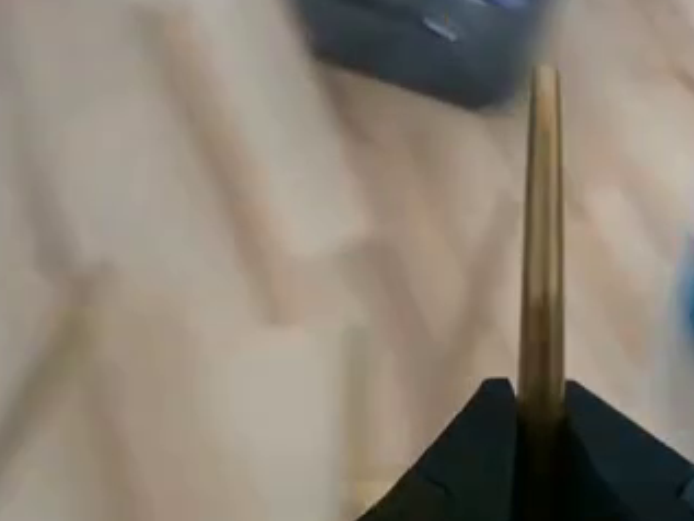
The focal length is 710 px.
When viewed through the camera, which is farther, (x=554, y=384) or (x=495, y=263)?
(x=495, y=263)

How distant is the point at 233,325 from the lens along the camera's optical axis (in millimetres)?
328

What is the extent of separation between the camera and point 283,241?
343mm

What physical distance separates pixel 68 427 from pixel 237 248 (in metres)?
0.10

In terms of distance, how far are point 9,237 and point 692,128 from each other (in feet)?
1.10

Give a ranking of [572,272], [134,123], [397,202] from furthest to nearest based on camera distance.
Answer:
1. [134,123]
2. [397,202]
3. [572,272]

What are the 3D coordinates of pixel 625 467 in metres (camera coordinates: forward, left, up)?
(0.073, -0.030, -0.023)

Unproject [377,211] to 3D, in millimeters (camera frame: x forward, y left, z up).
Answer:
(345, -16, 23)

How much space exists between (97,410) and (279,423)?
7.6 cm

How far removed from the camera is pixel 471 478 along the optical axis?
0.07 m

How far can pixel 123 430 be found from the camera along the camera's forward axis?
0.31m

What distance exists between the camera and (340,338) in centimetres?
32.0

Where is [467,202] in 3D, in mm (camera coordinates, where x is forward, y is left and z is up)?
(342, -59, 28)

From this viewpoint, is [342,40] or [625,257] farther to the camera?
[342,40]

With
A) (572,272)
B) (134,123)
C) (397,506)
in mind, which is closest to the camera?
(397,506)

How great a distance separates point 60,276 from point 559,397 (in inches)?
11.66

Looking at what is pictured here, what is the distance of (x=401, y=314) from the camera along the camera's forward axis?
32.2 centimetres

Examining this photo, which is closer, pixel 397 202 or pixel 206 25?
pixel 397 202

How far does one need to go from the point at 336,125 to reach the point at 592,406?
292 millimetres

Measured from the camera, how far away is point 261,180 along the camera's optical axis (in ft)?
1.18

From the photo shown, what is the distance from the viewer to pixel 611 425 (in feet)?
0.27

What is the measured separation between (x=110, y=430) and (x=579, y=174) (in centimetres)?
24.2

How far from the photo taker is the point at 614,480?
0.238ft
